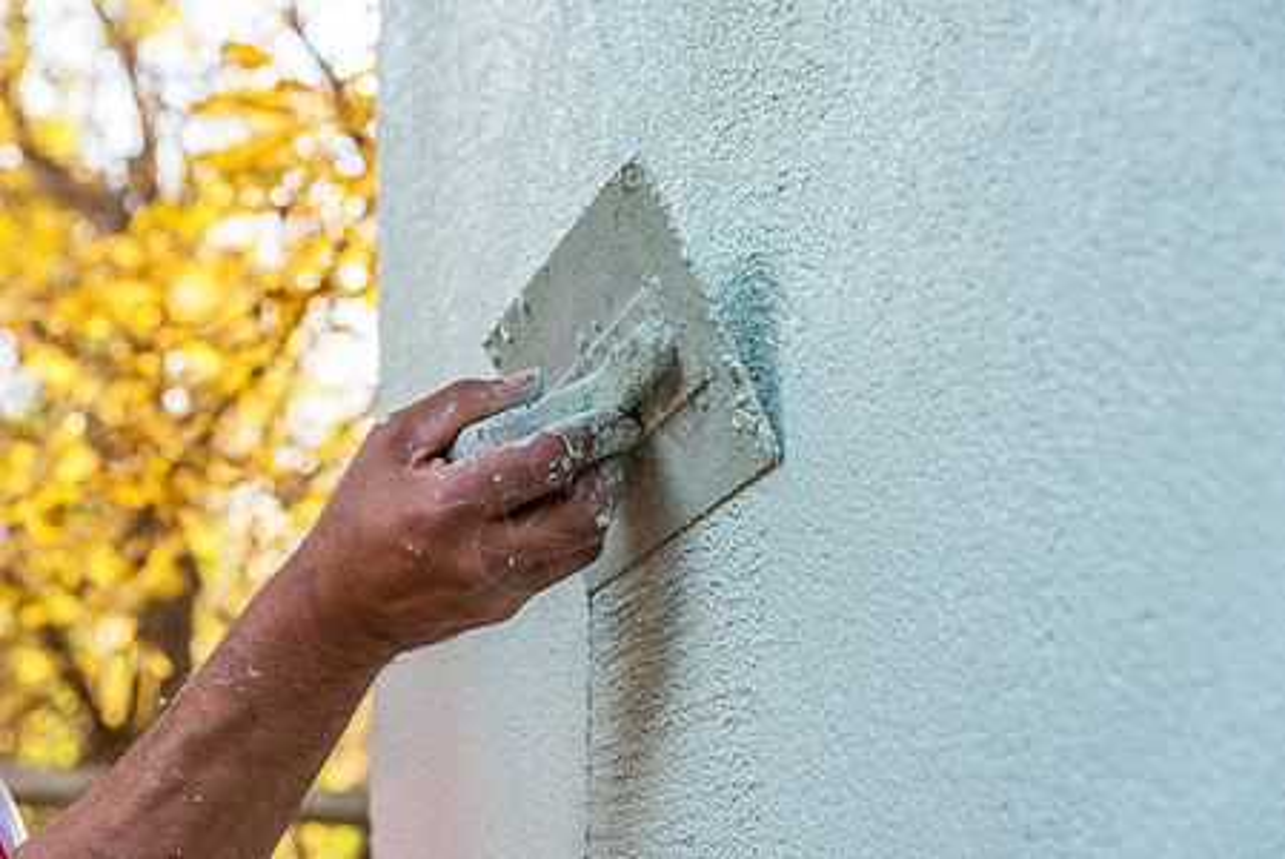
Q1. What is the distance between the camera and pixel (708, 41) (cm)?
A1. 100.4 centimeters

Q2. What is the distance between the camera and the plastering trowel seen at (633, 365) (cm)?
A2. 97.0 centimeters

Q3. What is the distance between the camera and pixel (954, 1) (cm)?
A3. 79.2 centimeters

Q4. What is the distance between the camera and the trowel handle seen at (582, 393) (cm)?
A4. 100.1 centimeters

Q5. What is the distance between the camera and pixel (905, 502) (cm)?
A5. 80.6 centimeters

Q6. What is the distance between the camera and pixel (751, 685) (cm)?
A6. 91.9 centimeters

